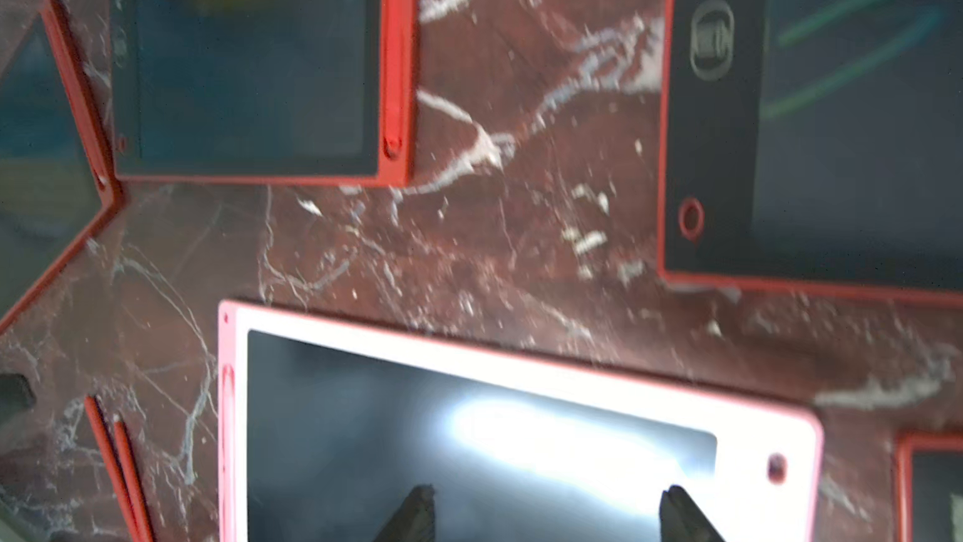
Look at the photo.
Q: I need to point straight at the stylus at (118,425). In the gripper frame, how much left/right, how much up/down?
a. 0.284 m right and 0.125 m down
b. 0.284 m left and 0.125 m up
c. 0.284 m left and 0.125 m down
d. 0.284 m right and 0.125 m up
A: c
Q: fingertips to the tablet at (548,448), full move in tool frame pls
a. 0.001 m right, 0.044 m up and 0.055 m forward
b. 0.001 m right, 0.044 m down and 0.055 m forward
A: b
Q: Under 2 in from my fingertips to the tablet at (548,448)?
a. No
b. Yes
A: a
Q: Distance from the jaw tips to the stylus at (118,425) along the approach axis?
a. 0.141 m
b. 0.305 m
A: a
